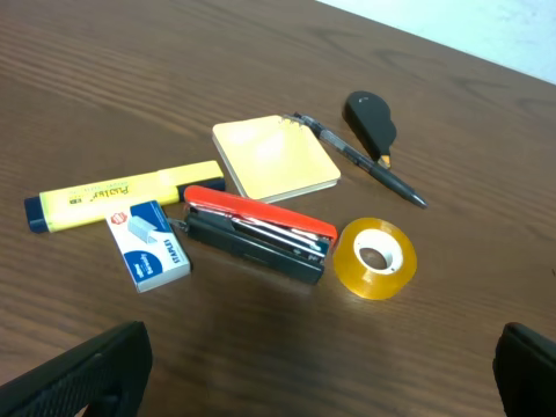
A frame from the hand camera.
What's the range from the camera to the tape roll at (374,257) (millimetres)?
271
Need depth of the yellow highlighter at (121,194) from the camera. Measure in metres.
0.236
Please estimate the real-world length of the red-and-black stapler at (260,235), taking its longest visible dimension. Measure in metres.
0.095
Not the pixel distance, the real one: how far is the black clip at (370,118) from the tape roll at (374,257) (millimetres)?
147
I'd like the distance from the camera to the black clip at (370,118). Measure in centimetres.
35.6
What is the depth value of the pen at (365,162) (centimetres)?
33.0
